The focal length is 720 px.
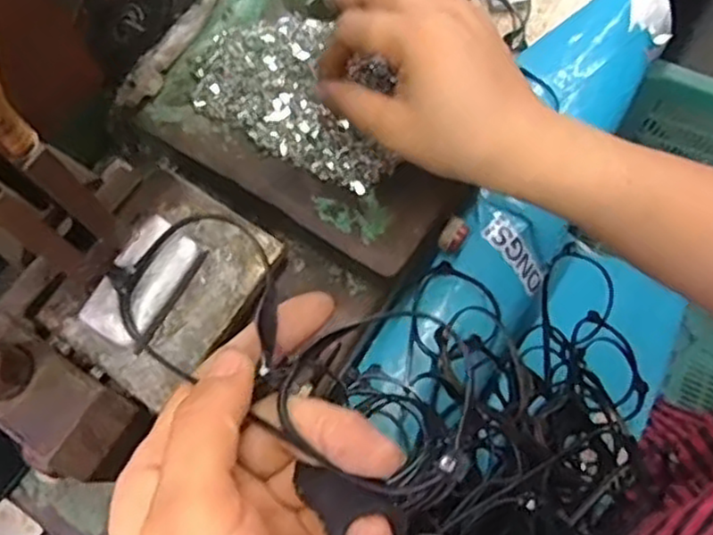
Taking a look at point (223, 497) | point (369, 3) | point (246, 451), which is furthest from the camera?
point (369, 3)

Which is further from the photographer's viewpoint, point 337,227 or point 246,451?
point 337,227

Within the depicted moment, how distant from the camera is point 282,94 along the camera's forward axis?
1.452 feet

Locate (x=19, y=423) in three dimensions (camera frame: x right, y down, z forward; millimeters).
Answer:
(-122, 55, 267)

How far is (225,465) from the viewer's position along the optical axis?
219mm

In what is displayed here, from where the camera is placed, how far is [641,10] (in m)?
0.557

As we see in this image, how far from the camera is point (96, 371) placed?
27.5cm

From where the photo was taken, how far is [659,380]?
2.307 ft

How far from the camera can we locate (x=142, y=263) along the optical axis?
269mm

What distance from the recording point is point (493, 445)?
16.01 inches

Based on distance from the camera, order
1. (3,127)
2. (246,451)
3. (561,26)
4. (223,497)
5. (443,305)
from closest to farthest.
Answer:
1. (3,127)
2. (223,497)
3. (246,451)
4. (443,305)
5. (561,26)

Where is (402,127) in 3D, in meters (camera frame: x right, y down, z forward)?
(0.023, -0.072, 0.356)

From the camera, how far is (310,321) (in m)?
0.257

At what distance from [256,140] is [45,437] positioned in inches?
9.10

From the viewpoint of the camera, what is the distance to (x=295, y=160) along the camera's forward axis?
439 millimetres

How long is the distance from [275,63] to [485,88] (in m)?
0.159

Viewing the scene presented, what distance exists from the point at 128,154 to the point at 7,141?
0.309 metres

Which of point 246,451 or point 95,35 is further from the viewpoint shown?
point 95,35

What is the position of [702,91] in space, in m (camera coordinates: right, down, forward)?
(0.590, -0.302, 1.188)

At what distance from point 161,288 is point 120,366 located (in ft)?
0.108

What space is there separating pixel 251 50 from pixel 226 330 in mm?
238

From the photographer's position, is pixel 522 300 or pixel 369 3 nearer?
pixel 369 3

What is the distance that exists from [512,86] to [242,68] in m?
0.183
